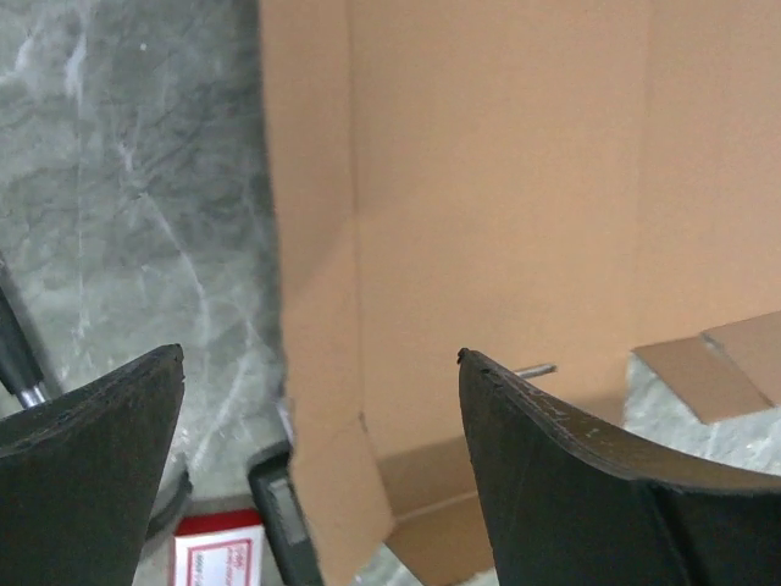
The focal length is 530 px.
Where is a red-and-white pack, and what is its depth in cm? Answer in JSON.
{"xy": [217, 542], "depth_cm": 22.3}
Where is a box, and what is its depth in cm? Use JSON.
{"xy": [566, 170], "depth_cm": 27.6}
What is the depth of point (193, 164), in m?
0.205
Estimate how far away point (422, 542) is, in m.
0.253
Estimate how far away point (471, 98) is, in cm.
24.6
